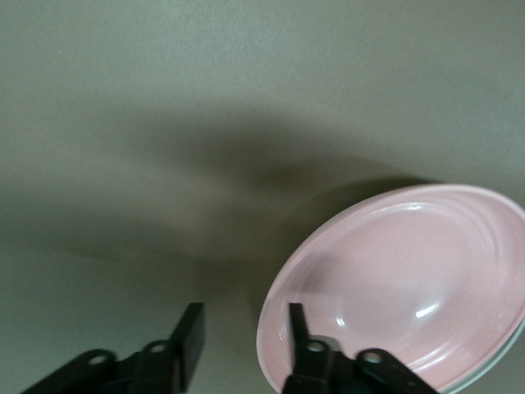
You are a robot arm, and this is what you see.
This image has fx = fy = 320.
**Question:** Which horizontal and vertical shift centers the end effector on the pink plate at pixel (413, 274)? No need to be exact.
**Answer:** right by 118 millimetres, then up by 3 millimetres

**Question:** How far must you still advance to be level with the pink plate? No need to be exact.
**Answer:** 66 millimetres

